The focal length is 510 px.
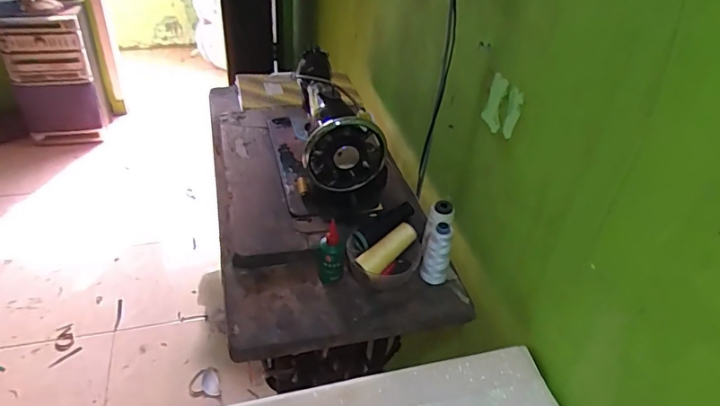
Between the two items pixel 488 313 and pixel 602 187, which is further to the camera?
pixel 488 313

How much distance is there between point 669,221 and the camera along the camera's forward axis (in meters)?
0.496

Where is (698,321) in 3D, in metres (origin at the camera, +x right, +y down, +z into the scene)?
(0.325, 0.113, 0.485)

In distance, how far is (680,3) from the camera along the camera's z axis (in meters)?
0.453

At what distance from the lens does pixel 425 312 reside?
0.817 m

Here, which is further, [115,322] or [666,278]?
[115,322]

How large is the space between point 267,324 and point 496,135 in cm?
45.9

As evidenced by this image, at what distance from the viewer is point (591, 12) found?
23.36 inches

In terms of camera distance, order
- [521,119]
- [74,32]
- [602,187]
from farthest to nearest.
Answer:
[74,32], [521,119], [602,187]

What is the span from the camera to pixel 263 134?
1.172 meters

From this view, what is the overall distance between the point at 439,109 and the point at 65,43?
6.931 feet

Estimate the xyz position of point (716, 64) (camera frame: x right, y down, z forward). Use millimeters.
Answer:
(299, -116, 424)

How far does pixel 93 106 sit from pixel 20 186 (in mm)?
505

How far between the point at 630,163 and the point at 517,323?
0.376 m

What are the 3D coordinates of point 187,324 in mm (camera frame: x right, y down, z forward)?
(-575, 405, 1682)

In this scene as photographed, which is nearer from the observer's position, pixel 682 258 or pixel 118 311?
pixel 682 258

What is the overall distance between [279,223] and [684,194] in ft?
2.099

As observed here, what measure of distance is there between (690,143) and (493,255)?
43.4 cm

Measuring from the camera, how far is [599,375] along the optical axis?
62.8cm

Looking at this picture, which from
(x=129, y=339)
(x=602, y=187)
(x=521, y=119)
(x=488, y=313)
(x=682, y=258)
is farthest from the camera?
(x=129, y=339)

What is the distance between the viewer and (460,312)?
2.704 ft

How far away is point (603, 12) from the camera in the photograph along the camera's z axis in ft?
1.843

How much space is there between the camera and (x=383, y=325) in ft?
2.609
